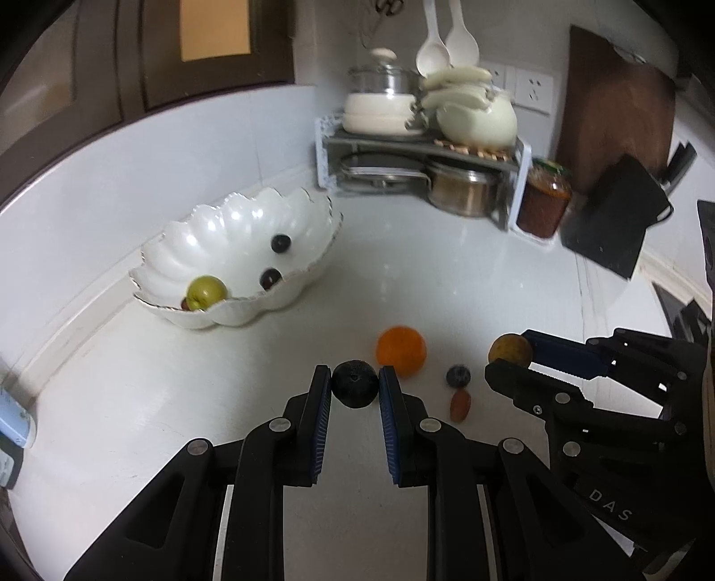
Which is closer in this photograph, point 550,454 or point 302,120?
point 550,454

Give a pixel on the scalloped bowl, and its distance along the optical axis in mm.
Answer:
(233, 233), 406 mm

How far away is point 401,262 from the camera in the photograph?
0.370 metres

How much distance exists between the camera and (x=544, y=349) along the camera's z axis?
127mm

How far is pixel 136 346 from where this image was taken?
0.264 meters

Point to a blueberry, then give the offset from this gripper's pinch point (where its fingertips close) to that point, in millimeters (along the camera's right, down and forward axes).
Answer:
[459,375], offset (92, 29, 93)

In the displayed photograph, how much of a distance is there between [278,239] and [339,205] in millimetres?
199

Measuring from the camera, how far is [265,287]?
306mm

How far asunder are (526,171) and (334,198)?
0.376 meters

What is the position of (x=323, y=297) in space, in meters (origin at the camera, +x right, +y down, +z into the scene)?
(-0.036, -0.006, 0.321)

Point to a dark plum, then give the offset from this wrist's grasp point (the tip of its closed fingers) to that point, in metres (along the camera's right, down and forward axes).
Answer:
(355, 384), offset (0.000, 0.000, -0.015)

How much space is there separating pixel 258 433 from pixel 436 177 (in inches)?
19.89

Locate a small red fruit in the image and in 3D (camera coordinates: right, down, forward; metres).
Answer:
[460,404], at (0.087, 0.083, 0.204)

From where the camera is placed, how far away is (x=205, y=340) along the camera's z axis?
27.5 centimetres

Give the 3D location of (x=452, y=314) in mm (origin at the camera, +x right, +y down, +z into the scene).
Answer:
(111, 12, 297)

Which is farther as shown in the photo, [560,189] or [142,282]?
[560,189]

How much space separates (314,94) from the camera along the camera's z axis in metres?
0.475

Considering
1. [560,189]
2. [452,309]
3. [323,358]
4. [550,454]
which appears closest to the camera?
[550,454]

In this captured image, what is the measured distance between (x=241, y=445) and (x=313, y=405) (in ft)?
0.099

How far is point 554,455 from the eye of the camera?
6.7cm

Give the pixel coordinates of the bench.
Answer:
[425,277]

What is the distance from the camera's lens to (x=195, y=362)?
0.253 meters
